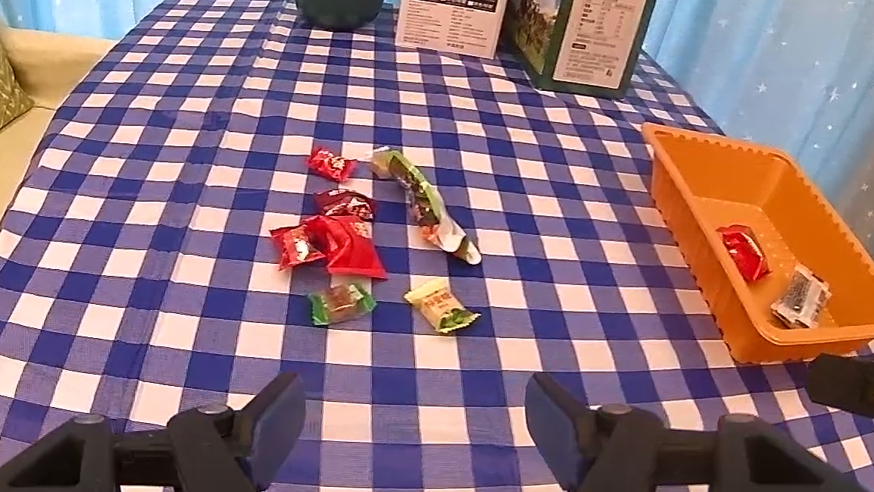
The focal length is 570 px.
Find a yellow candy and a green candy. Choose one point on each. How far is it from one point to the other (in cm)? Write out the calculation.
Yellow candy: at (442, 306), depth ≈ 37.5 cm
Green candy: at (342, 306), depth ≈ 35.7 cm
Difference in the image plane ≈ 6.4 cm
Depth difference = 37.5 − 35.7 = 1.8 cm
Straight-line distance = √(difference in the image plane² + depth difference²) = √(6.4² + 1.8²) = 6.6 cm
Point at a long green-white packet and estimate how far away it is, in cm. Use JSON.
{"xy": [426, 206], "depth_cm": 43.1}
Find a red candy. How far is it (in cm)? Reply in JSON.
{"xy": [745, 253], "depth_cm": 45.4}
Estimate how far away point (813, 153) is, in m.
0.974
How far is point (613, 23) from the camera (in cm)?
61.7
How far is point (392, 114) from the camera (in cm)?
56.6
